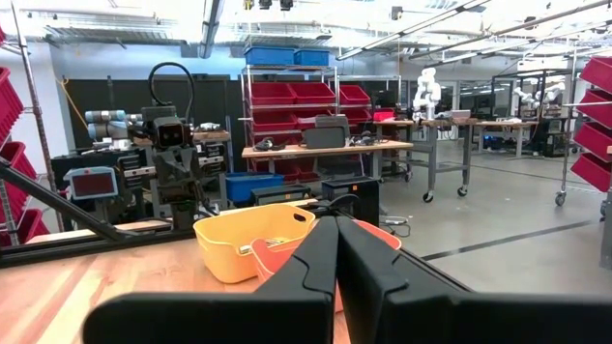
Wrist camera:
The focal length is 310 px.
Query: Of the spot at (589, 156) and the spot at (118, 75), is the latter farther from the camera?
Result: Yes
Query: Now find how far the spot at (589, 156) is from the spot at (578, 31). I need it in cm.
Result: 318 cm
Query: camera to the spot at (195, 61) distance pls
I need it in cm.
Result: 494 cm
